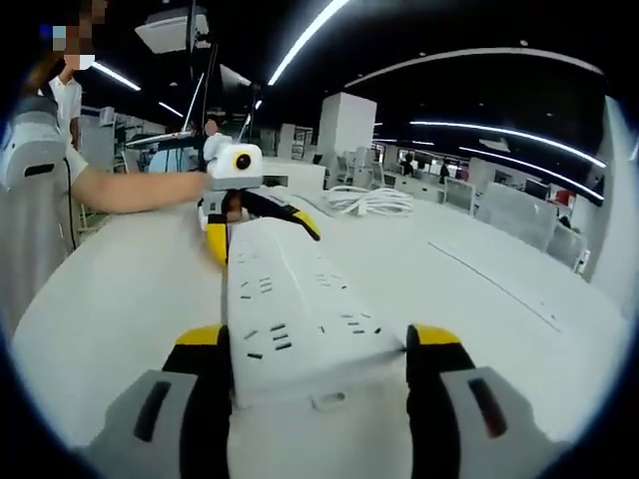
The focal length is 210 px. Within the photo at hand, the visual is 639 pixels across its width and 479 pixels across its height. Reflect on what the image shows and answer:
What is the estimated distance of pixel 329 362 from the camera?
0.085 meters

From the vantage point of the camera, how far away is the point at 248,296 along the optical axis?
0.131 m

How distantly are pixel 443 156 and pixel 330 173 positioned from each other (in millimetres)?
3015

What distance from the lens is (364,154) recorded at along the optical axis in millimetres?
3829

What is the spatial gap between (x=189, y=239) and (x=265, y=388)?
0.825ft

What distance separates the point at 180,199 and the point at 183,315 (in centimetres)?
28.9

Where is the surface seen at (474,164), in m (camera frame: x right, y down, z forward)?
(3.692, -1.744, 3.767)

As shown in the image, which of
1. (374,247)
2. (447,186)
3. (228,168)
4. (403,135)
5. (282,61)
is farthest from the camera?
(403,135)

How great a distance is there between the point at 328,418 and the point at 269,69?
15.954 ft

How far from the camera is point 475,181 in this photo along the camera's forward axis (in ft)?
12.446

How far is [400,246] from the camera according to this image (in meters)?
0.317

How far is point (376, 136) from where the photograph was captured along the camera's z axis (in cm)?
536.2

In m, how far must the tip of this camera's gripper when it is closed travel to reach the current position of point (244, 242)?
0.127

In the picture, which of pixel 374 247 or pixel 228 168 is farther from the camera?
pixel 374 247

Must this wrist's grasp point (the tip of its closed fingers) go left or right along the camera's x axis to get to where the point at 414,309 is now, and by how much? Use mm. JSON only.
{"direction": "right", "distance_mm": 79}

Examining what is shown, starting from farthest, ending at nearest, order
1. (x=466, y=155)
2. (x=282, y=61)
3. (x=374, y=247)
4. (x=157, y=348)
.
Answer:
(x=466, y=155) → (x=282, y=61) → (x=374, y=247) → (x=157, y=348)

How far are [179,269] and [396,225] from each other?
0.399 metres

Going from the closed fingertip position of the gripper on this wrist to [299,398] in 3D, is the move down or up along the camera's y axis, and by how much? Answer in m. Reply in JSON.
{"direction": "down", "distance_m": 0.022}

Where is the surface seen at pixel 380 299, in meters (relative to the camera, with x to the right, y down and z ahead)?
(0.059, 0.059, 0.188)

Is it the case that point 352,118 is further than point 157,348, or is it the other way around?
point 352,118

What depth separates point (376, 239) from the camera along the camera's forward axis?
336mm

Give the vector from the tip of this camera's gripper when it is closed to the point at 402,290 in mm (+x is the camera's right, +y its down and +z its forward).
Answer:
(77, 0, 76)

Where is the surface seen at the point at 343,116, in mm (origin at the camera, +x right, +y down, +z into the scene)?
(582, -2828, 4307)

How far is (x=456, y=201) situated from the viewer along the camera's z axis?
2.074 meters

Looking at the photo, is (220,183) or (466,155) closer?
(220,183)

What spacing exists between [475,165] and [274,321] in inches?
216.45

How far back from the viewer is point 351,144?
4536 millimetres
